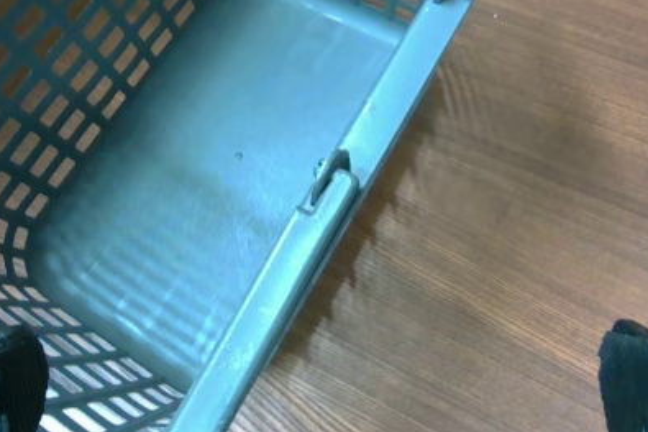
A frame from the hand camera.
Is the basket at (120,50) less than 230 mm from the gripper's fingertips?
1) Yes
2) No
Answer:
2
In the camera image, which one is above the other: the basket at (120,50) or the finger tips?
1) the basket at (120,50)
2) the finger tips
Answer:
1
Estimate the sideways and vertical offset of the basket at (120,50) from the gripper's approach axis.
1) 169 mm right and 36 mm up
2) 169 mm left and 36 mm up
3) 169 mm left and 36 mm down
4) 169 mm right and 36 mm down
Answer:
3
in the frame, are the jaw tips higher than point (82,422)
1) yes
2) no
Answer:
1
